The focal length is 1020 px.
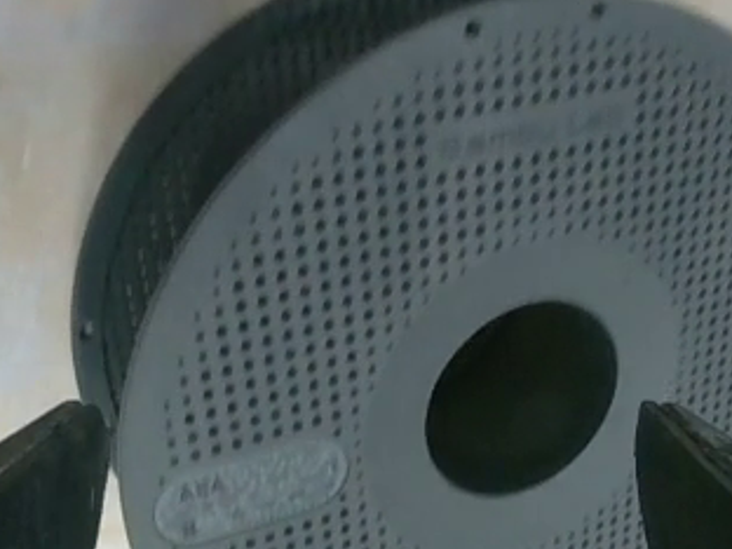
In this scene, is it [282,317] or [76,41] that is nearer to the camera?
[282,317]

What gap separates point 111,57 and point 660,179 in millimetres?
135

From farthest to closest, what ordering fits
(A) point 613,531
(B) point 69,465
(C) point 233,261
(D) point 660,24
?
(A) point 613,531 > (D) point 660,24 > (C) point 233,261 > (B) point 69,465

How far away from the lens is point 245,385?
214 mm

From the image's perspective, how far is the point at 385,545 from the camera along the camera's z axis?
0.814 ft

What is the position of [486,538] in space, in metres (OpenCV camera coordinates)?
(0.031, 0.068, 0.261)

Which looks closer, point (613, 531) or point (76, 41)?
point (76, 41)

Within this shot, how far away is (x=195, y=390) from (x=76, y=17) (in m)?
0.09

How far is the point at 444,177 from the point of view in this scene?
0.21 m

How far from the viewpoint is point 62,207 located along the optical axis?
25.4 cm

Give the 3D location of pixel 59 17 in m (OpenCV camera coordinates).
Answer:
(-0.071, -0.060, 0.235)

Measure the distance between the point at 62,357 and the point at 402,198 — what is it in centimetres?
11.2

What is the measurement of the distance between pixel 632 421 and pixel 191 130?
0.450 ft

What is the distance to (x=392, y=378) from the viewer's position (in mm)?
231

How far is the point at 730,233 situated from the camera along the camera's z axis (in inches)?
10.12

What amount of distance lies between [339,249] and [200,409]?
0.04 meters

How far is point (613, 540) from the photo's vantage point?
11.05 inches

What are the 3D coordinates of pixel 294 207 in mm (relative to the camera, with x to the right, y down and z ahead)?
(-14, -13, 204)

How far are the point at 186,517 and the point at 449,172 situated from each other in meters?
0.09

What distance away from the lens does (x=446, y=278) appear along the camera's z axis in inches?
8.90

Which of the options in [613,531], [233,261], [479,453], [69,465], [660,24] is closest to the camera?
[69,465]

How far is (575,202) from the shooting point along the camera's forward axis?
0.765 ft

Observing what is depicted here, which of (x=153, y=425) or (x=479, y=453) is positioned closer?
(x=153, y=425)
